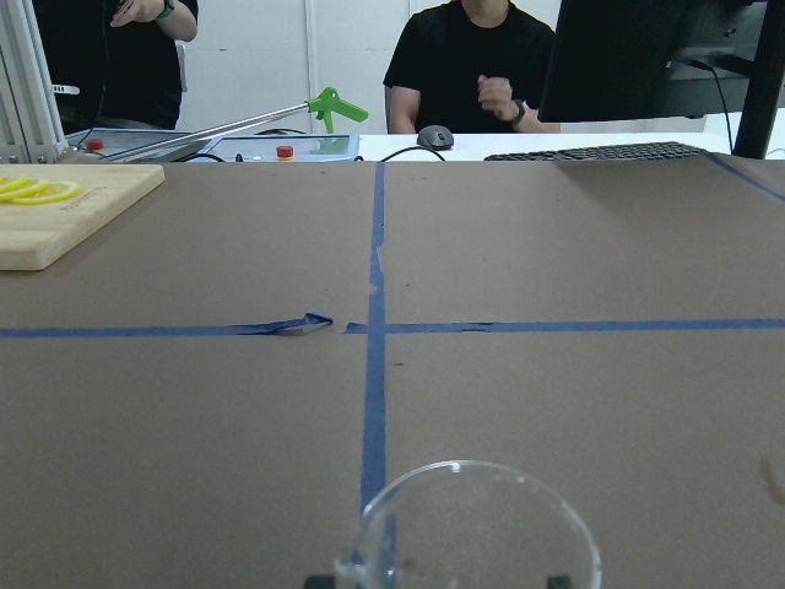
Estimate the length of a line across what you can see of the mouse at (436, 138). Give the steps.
Actual size: about 7.7 cm
Opposite edges: (417, 138), (453, 138)
Apparent size = 453 - 417 = 36 px
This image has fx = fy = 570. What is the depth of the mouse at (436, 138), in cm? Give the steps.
Depth = focal length * actual size / apparent size = 570 * 7.7 / 36 = 121.9 cm
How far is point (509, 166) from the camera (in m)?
0.669
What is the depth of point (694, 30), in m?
0.737
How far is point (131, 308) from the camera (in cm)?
35.4
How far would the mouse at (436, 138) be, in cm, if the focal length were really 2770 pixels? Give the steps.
Depth = focal length * actual size / apparent size = 2770 * 7.7 / 36 = 592.5 cm
